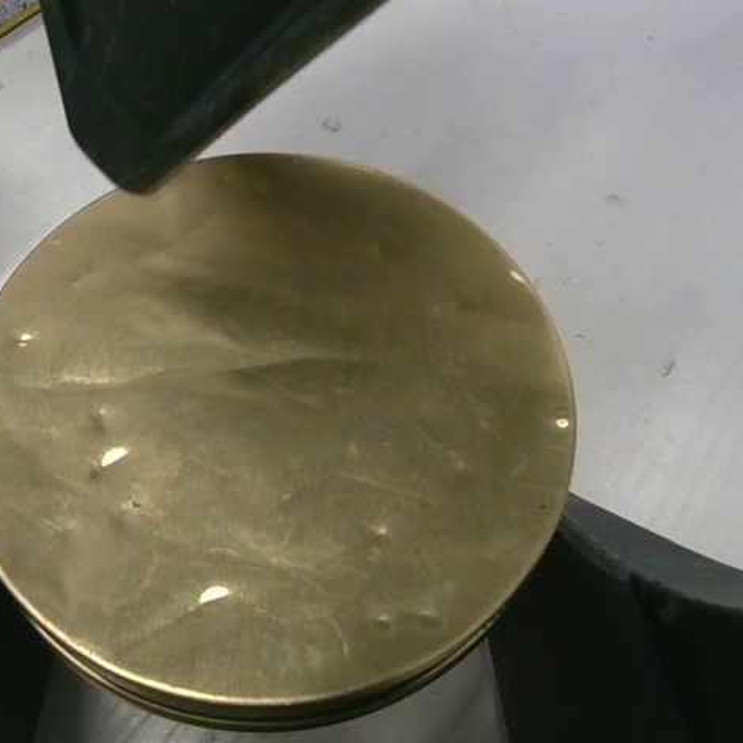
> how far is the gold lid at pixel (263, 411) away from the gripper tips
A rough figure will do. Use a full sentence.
The Euclidean distance from the gripper fingertips to the gold lid at pixel (263, 411) is 6 cm.
